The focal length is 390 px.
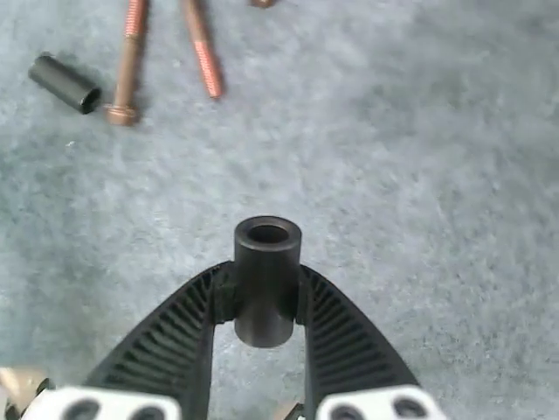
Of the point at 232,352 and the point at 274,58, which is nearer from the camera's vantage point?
the point at 274,58

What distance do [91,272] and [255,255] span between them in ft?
0.624

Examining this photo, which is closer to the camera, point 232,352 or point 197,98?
point 197,98

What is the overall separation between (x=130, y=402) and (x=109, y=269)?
0.653 feet

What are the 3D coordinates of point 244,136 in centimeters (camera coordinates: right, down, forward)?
(-2.6, -4.4, 23.2)

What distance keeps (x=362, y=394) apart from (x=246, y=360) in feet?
0.646

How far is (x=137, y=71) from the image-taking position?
8.82 inches

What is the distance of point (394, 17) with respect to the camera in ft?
0.703

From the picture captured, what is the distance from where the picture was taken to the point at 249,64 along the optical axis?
0.223 meters

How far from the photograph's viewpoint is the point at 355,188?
9.19 inches

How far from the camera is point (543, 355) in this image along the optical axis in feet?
0.804

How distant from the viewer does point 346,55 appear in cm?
21.9

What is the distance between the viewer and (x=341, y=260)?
0.794 ft

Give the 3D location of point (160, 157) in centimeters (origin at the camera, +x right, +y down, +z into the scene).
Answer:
(-7.7, -3.1, 23.7)

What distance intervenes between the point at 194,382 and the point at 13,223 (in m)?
0.231

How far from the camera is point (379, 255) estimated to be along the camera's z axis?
24.0 centimetres

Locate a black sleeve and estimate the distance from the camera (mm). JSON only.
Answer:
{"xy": [266, 257], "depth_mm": 106}
